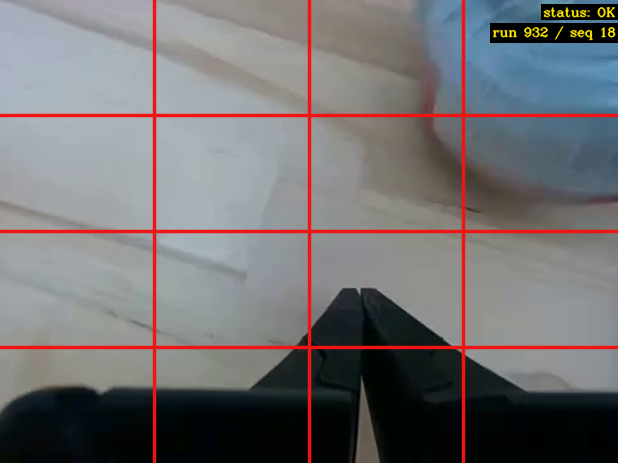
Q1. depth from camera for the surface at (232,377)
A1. 0.118 metres

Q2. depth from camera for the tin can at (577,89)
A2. 0.100 metres

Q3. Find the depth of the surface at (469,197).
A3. 0.137 metres

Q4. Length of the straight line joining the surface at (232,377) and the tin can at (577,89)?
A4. 0.116 metres

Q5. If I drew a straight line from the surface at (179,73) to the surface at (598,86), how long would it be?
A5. 0.120 metres

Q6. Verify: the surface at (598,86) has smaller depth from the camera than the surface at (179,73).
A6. yep

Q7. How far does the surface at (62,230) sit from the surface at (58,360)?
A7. 0.036 metres

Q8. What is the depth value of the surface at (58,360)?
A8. 0.114 metres

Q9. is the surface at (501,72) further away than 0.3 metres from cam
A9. nope

